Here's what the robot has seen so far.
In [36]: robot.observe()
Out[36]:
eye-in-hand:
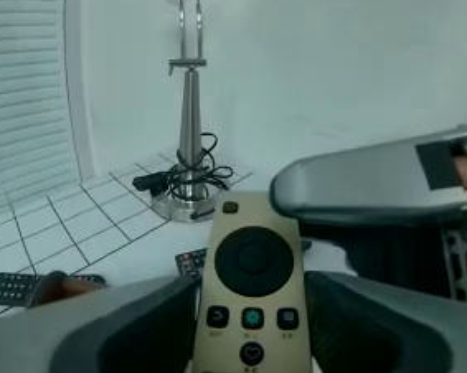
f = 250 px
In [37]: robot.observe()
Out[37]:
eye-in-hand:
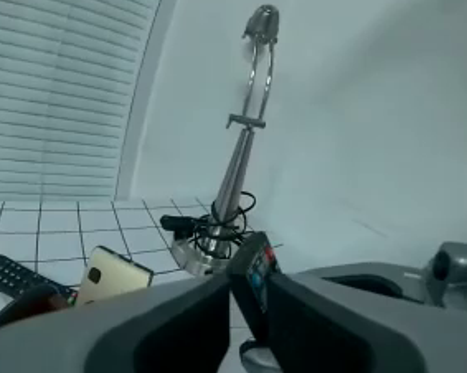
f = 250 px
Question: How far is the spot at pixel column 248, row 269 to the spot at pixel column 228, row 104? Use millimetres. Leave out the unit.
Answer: 512

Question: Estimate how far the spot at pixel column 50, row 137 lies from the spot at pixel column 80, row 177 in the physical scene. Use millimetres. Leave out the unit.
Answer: 100

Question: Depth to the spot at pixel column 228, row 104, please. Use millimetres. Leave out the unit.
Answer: 568

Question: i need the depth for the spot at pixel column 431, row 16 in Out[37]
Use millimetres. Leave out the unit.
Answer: 289

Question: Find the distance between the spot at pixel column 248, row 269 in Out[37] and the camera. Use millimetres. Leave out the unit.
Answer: 111

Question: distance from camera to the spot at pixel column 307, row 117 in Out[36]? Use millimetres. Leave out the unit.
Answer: 460

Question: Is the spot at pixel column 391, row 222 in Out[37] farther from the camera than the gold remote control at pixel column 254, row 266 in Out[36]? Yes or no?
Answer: Yes

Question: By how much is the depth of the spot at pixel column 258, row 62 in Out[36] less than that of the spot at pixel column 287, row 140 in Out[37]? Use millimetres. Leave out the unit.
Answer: 73

